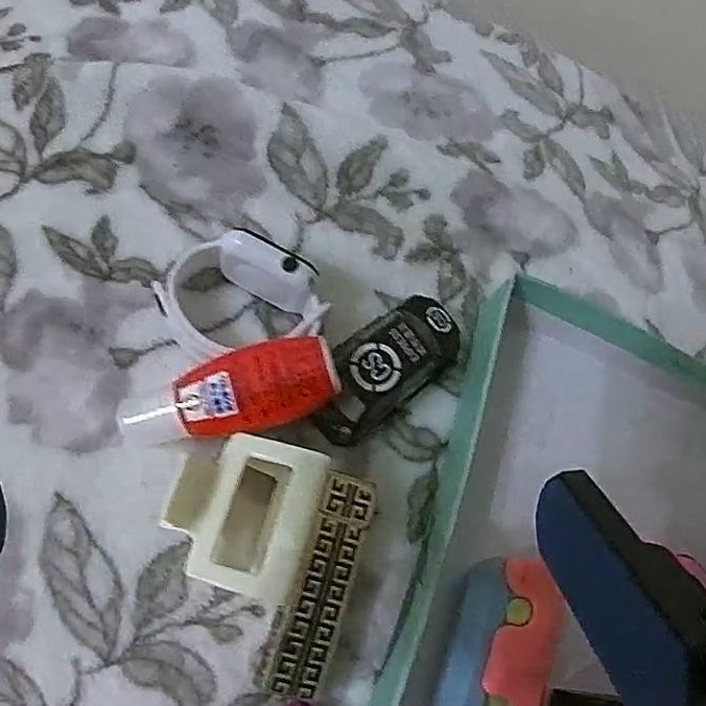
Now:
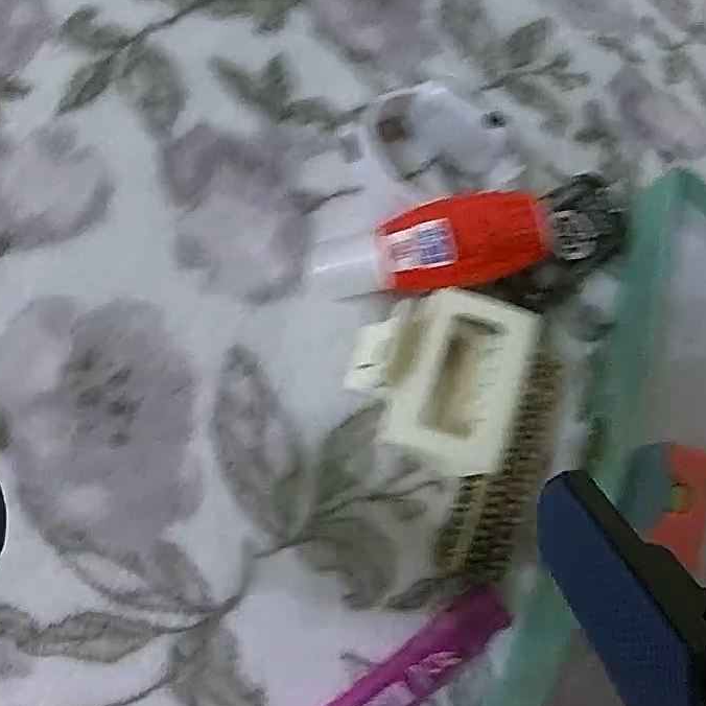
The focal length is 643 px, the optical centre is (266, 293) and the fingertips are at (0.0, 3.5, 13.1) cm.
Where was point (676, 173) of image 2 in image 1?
[513, 281]
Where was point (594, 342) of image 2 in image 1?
[430, 461]
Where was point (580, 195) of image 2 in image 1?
[394, 323]
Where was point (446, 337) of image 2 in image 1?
[236, 480]
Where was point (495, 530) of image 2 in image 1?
[305, 652]
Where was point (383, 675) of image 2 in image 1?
out of view
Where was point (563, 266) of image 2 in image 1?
[371, 398]
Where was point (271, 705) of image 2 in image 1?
out of view
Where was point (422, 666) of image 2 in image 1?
out of view
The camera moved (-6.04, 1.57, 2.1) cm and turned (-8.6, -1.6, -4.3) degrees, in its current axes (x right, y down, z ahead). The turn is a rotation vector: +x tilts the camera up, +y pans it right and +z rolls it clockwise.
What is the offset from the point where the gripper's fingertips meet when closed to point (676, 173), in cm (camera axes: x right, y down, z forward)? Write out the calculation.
In image 1: (513, 281)
Lens distortion: too large to triangulate
Estimated depth ≈ 21.8 cm
Right of the camera ≈ 16.5 cm
Down from the camera ≈ -4.8 cm
Offset = (right, down, depth) − fingertips = (16.5, -4.8, 21.8) − (0.0, 3.5, 13.1) = (16.5, -8.3, 8.7) cm
If I closed now, would that point be between the fingertips? no
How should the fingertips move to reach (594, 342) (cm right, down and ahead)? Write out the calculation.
In image 1: (430, 461)
Lens distortion: too large to triangulate
Estimated depth ≈ 22.3 cm
Right of the camera ≈ 12.6 cm
Down from the camera ≈ 1.9 cm
Offset = (right, down, depth) − fingertips = (12.6, 1.9, 22.3) − (0.0, 3.5, 13.1) = (12.6, -1.6, 9.2) cm
If I closed now, would that point be between the fingertips? no
